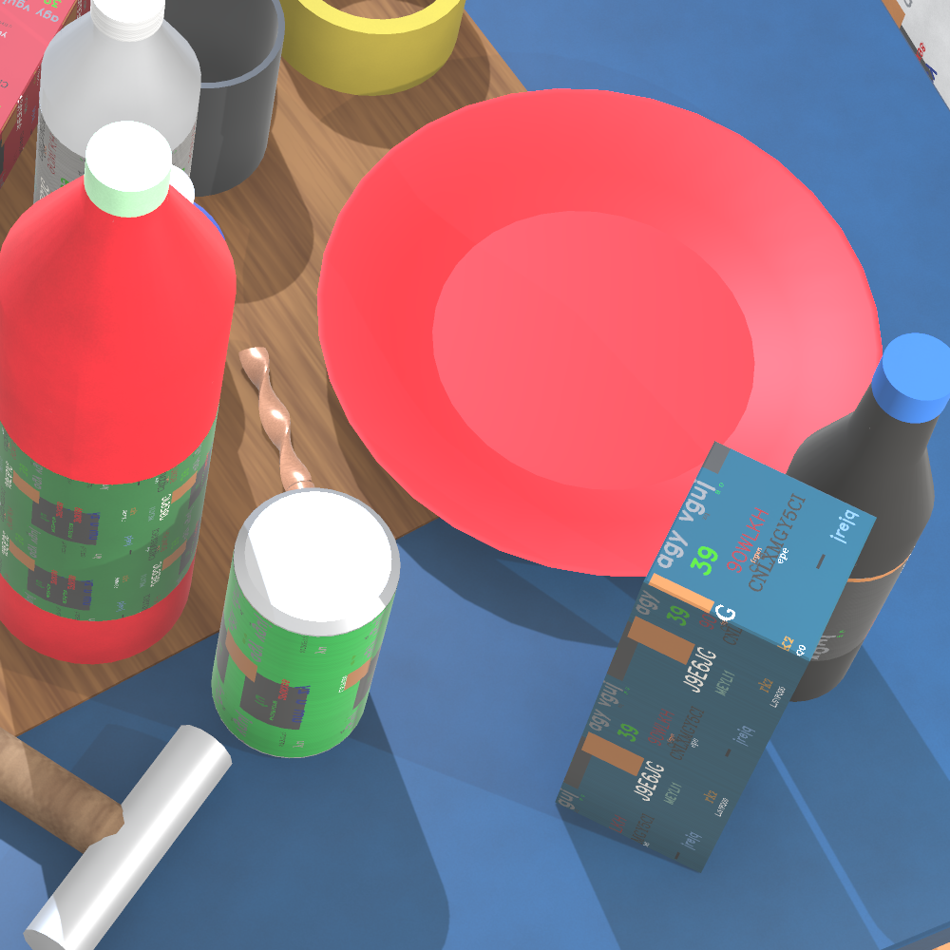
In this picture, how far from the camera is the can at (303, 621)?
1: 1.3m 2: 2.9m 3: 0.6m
1
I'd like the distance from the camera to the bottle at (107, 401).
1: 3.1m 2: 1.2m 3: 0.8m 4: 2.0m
2
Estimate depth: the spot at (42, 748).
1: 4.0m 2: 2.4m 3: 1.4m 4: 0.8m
3
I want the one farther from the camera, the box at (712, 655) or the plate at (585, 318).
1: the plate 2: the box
1
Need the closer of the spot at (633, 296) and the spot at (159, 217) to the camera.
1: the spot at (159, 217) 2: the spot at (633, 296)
1
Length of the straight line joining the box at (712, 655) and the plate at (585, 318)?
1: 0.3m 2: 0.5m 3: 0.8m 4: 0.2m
1
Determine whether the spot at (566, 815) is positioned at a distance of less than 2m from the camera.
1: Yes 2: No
1
